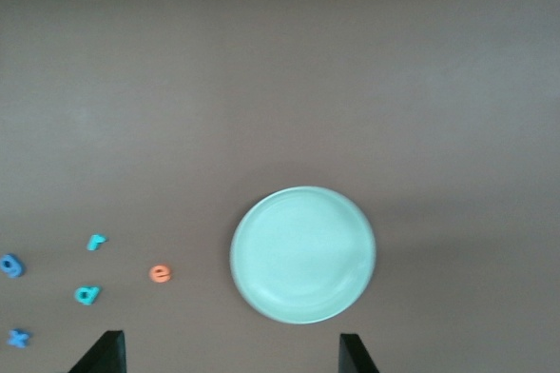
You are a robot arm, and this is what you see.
Query: Approach-axis distance from fingertips to the blue plate seen at (302, 251), please. [millimetres]
Result: About 367 mm along the axis.
Query: The gripper needs to line up with the blue plate seen at (302, 251); what side-to-side move does that take, in millimetres?
Result: Best guess: 76 mm right.
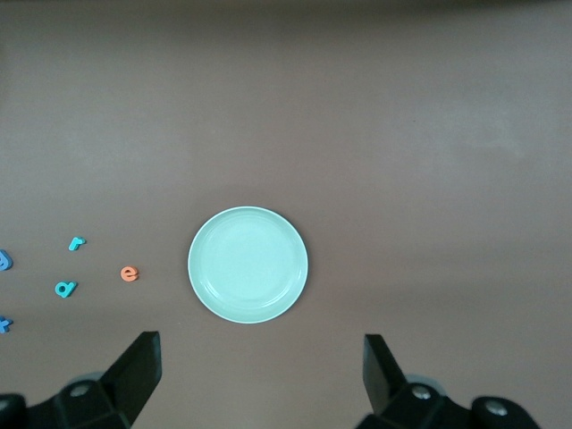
Query: Approach-axis distance from fingertips to the green plate seen at (247, 255), please. [millimetres]
Result: About 426 mm along the axis.
Query: The gripper needs to line up with the green plate seen at (247, 255); what side-to-side move does that take, in millimetres?
Result: Best guess: 55 mm left.
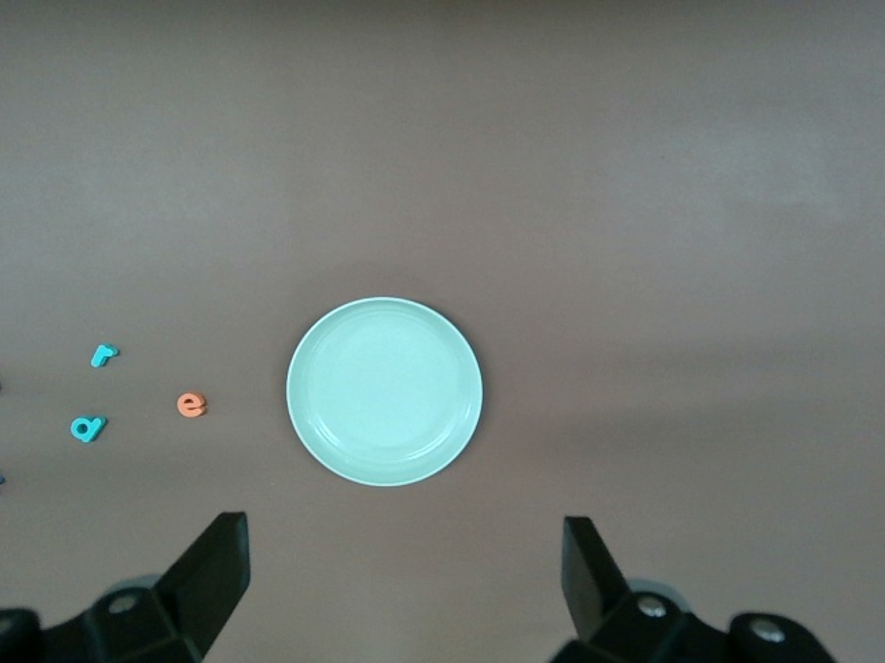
Query: Approach-axis distance from fingertips to the blue plate seen at (385, 380), please. [millimetres]
Result: About 398 mm along the axis.
Query: The gripper needs to line up with the blue plate seen at (385, 380); what side-to-side move does that take, in millimetres?
Result: Best guess: 49 mm left.
